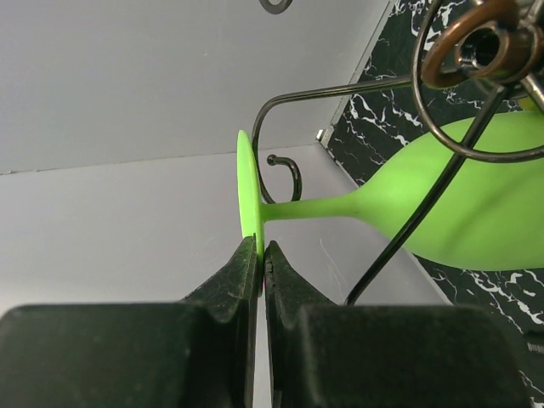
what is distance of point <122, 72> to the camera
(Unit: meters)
0.430 m

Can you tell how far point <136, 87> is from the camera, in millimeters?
450 mm

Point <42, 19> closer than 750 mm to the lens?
yes

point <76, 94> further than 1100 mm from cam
no

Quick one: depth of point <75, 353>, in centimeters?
3.1 cm

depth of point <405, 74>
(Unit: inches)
18.6 in

